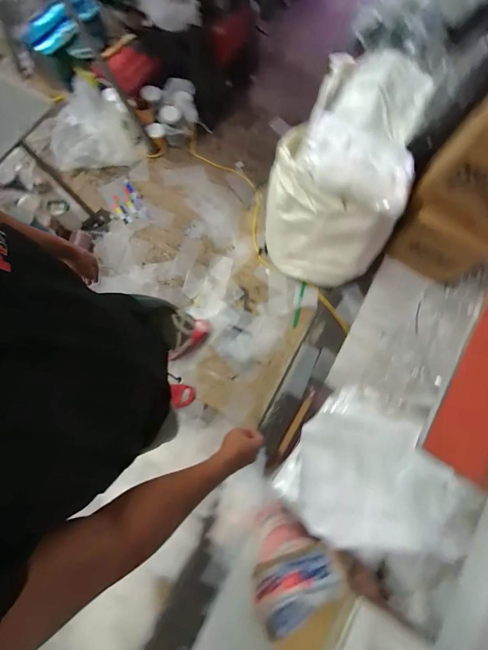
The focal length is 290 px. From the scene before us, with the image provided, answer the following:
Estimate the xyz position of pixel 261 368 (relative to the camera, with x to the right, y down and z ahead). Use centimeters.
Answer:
(8.8, 22.1, 147.1)

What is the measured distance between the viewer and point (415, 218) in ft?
4.643

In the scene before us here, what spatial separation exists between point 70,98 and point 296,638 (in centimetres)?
274.2

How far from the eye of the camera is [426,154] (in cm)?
139.6

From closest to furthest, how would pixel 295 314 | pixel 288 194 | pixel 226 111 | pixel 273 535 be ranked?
1. pixel 273 535
2. pixel 288 194
3. pixel 295 314
4. pixel 226 111

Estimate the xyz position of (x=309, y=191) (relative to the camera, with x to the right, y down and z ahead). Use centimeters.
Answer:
(29.0, -59.6, 128.6)

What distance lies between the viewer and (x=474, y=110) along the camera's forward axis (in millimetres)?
1166

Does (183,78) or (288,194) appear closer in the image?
(288,194)

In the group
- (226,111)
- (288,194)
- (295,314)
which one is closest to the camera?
(288,194)

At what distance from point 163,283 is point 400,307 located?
127.1 cm

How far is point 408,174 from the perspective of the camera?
1274 millimetres

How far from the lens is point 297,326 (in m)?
1.498

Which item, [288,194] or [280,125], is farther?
[280,125]

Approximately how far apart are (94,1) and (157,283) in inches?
60.19

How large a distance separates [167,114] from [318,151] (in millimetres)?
998

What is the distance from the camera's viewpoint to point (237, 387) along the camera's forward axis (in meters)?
1.484

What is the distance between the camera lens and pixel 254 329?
1515 mm

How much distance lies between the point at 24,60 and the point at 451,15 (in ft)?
8.040

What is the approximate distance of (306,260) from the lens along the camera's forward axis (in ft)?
4.949

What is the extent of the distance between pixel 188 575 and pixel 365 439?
1048mm

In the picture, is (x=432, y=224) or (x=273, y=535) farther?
(x=432, y=224)

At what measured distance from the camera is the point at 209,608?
1.168m

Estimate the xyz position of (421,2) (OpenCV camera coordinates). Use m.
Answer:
(1.022, -1.855, 1.665)
